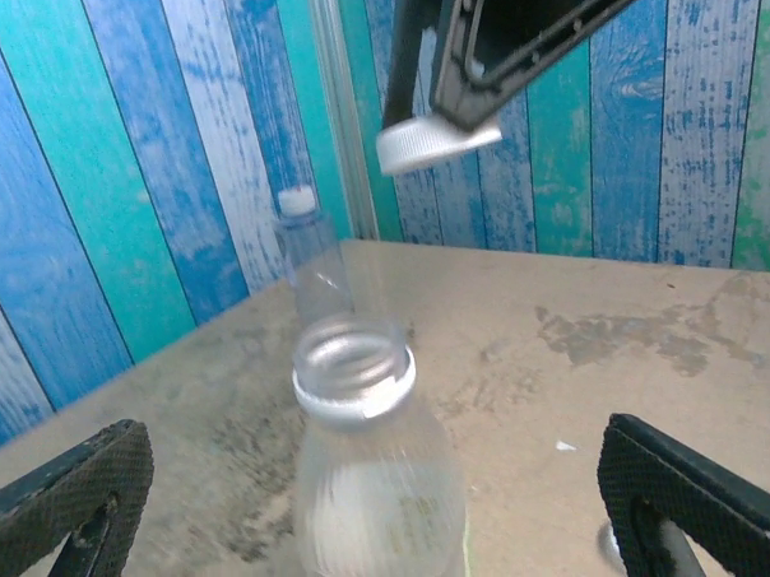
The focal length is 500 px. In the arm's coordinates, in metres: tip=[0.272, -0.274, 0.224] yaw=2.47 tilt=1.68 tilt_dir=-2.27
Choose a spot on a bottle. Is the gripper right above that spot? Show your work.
Bottle: pixel (305, 229)
Going straight down, the gripper lands: below the image
Error right in the image ≈ -0.070 m
Error up in the image ≈ 0.358 m
Image right, in the arm's axes = (cos(yaw), sin(yaw)) = (cos(2.47), sin(2.47)) = (-0.783, 0.622)
Image up, in the arm's axes = (-sin(yaw), cos(yaw)) = (-0.622, -0.783)
Move = error right · image right + error up · image up = -0.070 · (-0.783, 0.622) + 0.358 · (-0.622, -0.783) = (-0.168, -0.324) m
Goal = tip + move = (0.272, -0.274) + (-0.168, -0.324) = (0.104, -0.598) m
Distance to move = √((-0.168)² + (-0.324)²) = 0.365 m
Lined up (within 0.02 m)? 0.365 ≥ 0.02, so no
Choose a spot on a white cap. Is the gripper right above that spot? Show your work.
White cap: pixel (296, 201)
Going straight down, the gripper lands: below the image
Error right in the image ≈ -0.073 m
Error up in the image ≈ 0.362 m
Image right, in the arm's axes = (cos(yaw), sin(yaw)) = (cos(2.47), sin(2.47)) = (-0.783, 0.622)
Image up, in the arm's axes = (-sin(yaw), cos(yaw)) = (-0.622, -0.783)
Move = error right · image right + error up · image up = -0.073 · (-0.783, 0.622) + 0.362 · (-0.622, -0.783) = (-0.168, -0.329) m
Goal = tip + move = (0.272, -0.274) + (-0.168, -0.329) = (0.104, -0.603) m
Distance to move = √((-0.168)² + (-0.329)²) = 0.369 m
Lined up (within 0.02 m)? 0.369 ≥ 0.02, so no
